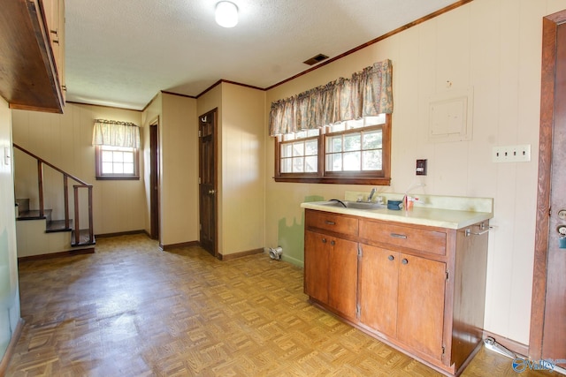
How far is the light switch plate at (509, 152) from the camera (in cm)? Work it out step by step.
Opposite edges: (492, 154), (530, 153)
Physical span ~ 25.6 cm
Apparent span = sqrt((530 - 492)**2 + (154 - 153)**2) = 38 px
Focal length ~ 270 px
Depth = focal length * physical span / apparent span = 270 * 25.6 / 38 = 181.9 cm
